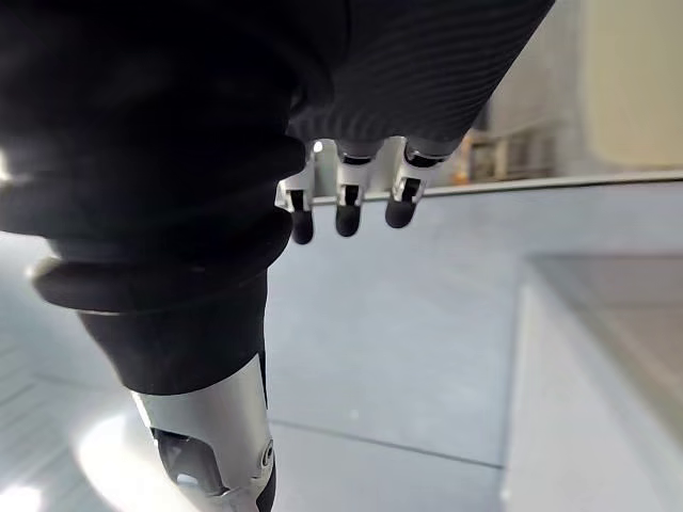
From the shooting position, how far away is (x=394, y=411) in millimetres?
831

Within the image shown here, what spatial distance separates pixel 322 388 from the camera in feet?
2.90

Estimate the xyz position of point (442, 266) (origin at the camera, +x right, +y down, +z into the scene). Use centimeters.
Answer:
(22.3, -0.5, 65.0)

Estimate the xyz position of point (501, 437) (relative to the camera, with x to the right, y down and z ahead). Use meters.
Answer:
(0.397, 0.396, 0.755)

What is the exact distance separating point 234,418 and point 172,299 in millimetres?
42

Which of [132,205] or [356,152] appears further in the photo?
[356,152]

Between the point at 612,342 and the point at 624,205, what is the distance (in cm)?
34.1

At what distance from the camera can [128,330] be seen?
65mm

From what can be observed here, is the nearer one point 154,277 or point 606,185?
point 154,277

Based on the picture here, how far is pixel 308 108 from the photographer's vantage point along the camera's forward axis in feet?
0.24

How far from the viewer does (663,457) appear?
0.19 meters

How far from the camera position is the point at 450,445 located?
813mm

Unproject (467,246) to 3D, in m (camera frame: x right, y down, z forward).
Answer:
(0.262, -0.042, 0.620)

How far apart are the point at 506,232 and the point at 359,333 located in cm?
38.7

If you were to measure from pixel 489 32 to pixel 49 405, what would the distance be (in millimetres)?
1702

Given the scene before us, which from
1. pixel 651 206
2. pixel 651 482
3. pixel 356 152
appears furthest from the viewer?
pixel 651 206

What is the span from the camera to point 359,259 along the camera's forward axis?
70.6 cm

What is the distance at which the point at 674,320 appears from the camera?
0.32m

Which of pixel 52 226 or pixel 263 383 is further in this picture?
pixel 263 383

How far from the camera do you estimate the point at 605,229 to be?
1.760 feet

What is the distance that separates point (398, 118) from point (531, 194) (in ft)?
1.91

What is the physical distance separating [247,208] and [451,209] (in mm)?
603

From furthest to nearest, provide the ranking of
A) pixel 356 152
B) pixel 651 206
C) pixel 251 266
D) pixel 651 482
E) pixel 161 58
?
pixel 651 206, pixel 651 482, pixel 356 152, pixel 251 266, pixel 161 58
